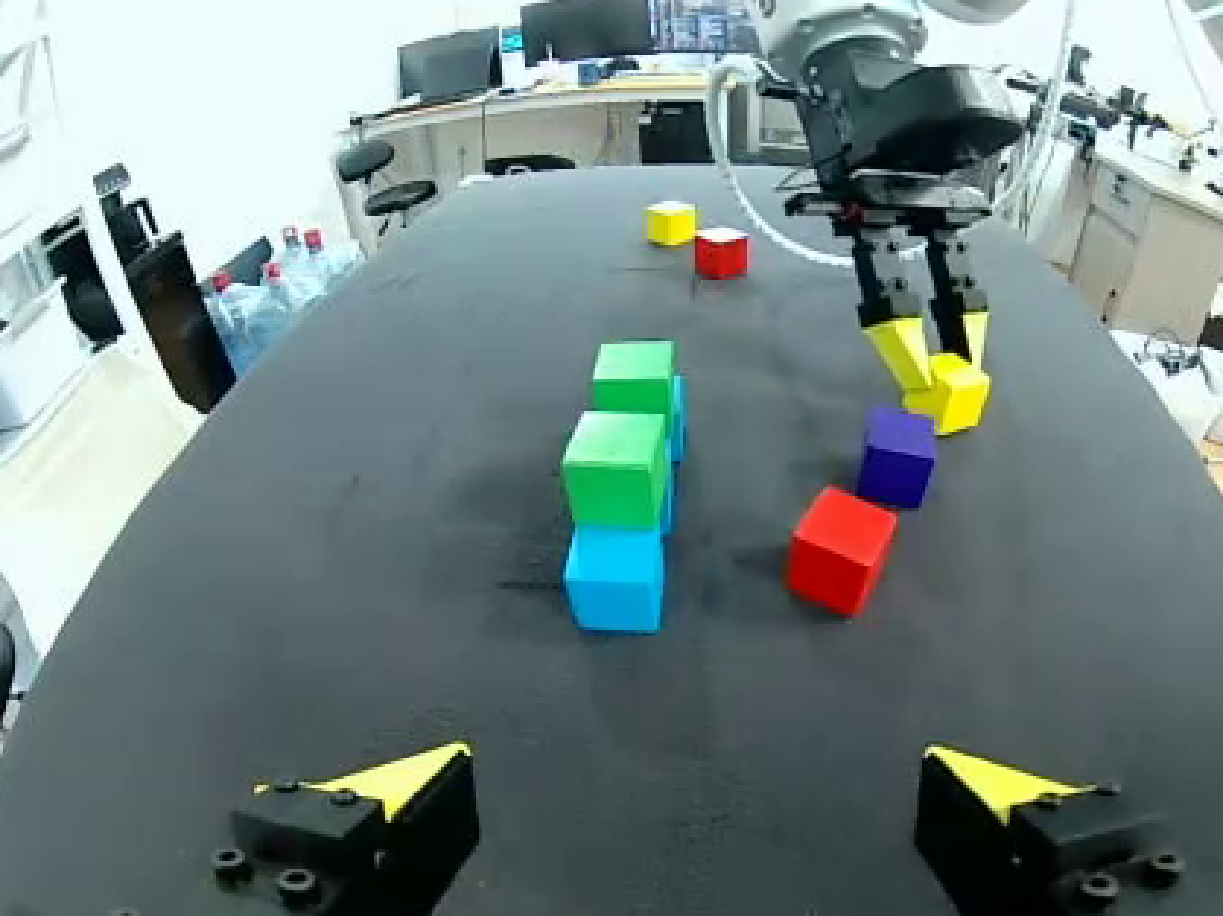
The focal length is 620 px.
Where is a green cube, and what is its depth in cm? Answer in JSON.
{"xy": [617, 462], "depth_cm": 19.7}
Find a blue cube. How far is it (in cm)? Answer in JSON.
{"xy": [617, 564], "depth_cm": 20.5}
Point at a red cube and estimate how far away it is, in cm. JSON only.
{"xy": [845, 535], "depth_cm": 21.4}
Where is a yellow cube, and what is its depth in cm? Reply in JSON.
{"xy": [669, 220], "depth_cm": 46.6}
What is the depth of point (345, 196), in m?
2.239
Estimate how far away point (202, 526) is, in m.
0.262
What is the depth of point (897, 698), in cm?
20.1
